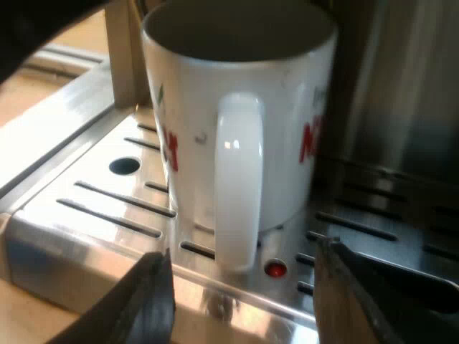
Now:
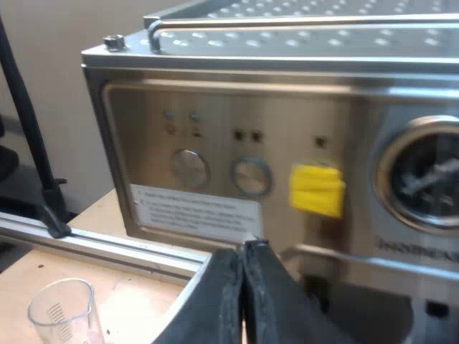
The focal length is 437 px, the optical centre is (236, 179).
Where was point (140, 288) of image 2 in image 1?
[39, 95]
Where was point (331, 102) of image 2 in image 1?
out of view
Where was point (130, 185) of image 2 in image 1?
out of view
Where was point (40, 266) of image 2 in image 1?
out of view
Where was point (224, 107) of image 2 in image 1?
out of view
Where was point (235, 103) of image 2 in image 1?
out of view
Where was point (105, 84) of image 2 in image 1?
out of view
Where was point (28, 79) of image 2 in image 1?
out of view
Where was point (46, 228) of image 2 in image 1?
out of view
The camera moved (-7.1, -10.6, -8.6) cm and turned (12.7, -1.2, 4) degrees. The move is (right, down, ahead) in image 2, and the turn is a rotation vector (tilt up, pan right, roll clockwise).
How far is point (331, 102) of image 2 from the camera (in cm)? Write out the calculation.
In image 1: out of view, so can't triangulate
Depth ≈ 17.1 cm
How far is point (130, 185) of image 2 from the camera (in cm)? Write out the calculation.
In image 1: out of view, so can't triangulate
Depth ≈ 22.6 cm
